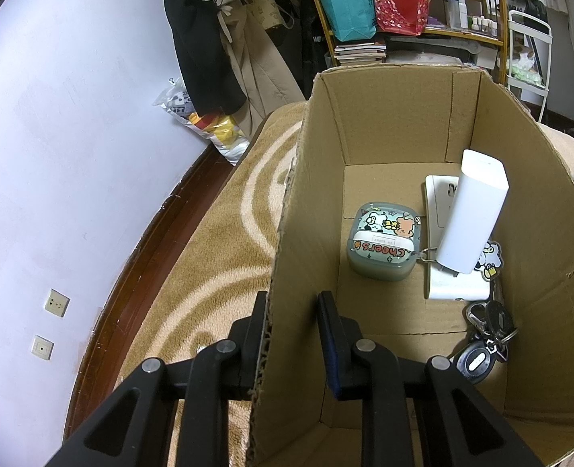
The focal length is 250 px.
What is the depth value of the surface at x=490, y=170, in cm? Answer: Roughly 9.3 cm.
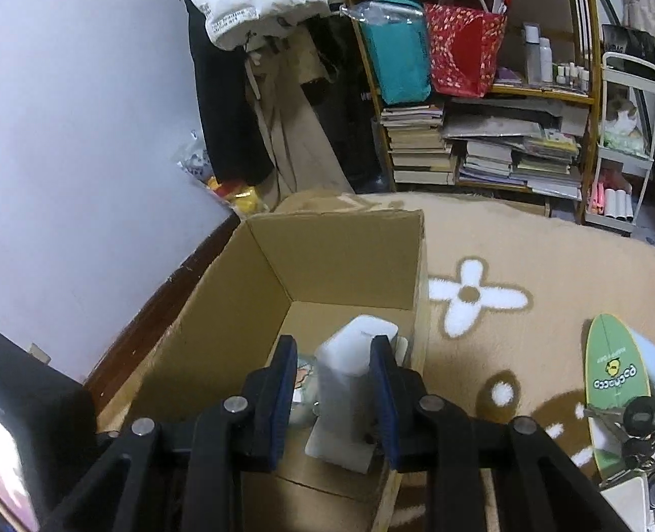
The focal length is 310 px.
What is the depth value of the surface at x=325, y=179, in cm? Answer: Roughly 101.6 cm.
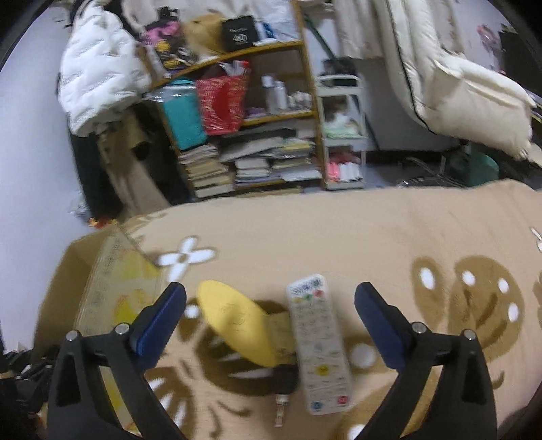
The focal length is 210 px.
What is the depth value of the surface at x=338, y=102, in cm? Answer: Roughly 87.5 cm.
